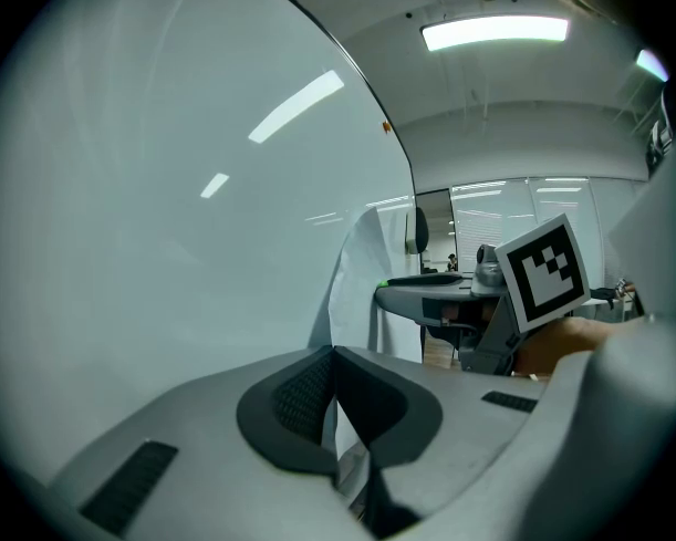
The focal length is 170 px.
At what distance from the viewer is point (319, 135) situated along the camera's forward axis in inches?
4.54

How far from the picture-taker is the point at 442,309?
0.472 feet

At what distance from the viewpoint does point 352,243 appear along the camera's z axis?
156mm

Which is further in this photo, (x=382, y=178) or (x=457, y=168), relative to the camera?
(x=457, y=168)

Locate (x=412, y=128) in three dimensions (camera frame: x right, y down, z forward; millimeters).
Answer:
(1249, -2351, 2133)

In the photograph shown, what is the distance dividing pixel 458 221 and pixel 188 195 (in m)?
2.741

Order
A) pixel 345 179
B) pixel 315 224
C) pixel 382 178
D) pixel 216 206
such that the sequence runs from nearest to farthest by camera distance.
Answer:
pixel 216 206 → pixel 315 224 → pixel 345 179 → pixel 382 178

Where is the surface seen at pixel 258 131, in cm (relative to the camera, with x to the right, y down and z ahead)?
(-4.4, -7.8, 7.1)

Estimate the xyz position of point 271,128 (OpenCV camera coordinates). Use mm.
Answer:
(-40, -86, 78)

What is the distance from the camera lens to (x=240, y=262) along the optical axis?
2.70 inches

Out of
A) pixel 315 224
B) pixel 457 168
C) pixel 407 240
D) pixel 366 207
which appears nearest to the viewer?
pixel 315 224

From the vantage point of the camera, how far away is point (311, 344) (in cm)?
10.6

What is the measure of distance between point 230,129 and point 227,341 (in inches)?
3.94

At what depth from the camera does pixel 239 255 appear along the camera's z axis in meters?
0.068

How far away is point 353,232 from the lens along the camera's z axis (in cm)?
15.6

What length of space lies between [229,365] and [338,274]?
3.98 inches

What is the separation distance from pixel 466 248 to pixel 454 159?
4.369 ft

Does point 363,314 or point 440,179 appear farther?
point 440,179

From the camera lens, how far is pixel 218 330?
58 millimetres

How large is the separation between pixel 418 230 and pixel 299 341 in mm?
358

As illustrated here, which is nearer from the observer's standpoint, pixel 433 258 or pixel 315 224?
pixel 315 224

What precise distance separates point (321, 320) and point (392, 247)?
19.2 centimetres

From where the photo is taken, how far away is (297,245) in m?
0.098
